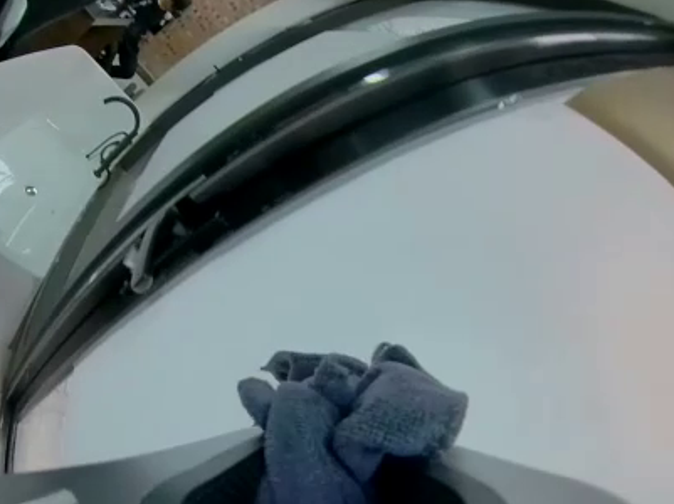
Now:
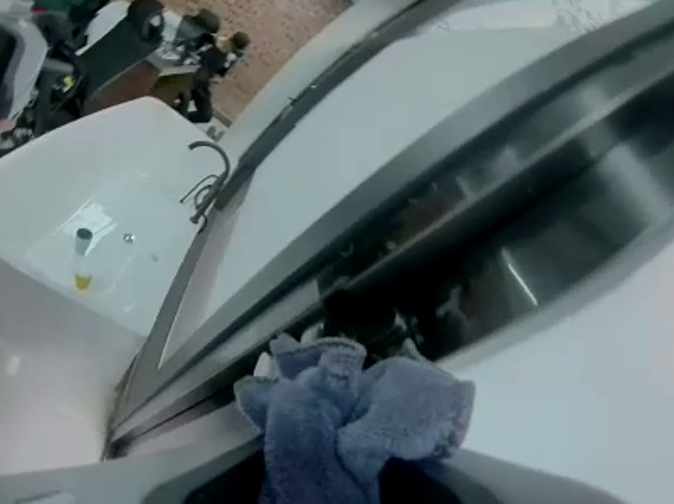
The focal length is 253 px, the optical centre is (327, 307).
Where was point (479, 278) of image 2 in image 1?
[267, 186]
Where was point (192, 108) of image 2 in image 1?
[116, 62]
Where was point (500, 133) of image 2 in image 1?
[302, 102]
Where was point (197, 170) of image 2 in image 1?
[107, 126]
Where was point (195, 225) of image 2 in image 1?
[98, 179]
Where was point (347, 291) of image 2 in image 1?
[190, 199]
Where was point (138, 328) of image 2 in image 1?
[35, 269]
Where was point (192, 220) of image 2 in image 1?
[96, 174]
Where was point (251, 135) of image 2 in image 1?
[169, 97]
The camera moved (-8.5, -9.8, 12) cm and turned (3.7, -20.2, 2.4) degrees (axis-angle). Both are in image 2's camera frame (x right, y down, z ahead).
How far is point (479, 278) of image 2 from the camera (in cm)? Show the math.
In image 1: (267, 186)
Lens distortion: too large to triangulate
Estimated depth ≈ 16.7 cm
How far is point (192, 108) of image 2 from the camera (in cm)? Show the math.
In image 1: (116, 62)
Lens distortion: too large to triangulate
Estimated depth ≈ 190.3 cm
